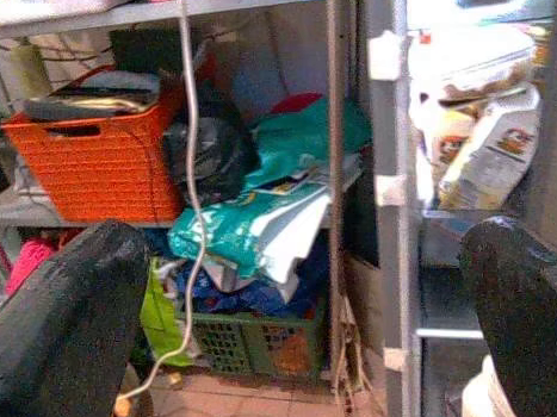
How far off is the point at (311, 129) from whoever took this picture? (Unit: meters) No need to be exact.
0.83 meters
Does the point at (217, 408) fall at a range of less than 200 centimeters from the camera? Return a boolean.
true
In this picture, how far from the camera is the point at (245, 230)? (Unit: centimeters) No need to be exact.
72 centimeters
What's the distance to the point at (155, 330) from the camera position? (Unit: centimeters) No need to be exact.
100 centimeters
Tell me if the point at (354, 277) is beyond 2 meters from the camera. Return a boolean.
false
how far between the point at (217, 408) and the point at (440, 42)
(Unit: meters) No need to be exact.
0.82 meters
